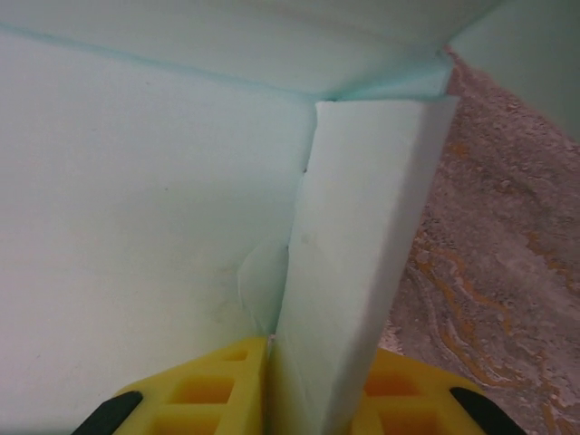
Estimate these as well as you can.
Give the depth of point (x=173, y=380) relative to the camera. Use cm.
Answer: Maybe 6.9 centimetres.
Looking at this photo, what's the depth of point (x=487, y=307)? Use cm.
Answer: The camera is 14.3 centimetres from point (x=487, y=307).
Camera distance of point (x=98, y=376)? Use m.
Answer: Maybe 0.098 metres.
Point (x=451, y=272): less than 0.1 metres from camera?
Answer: no
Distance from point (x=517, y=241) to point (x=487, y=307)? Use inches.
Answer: Somewhere around 1.2 inches.
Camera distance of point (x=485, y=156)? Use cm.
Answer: 15.2 centimetres.
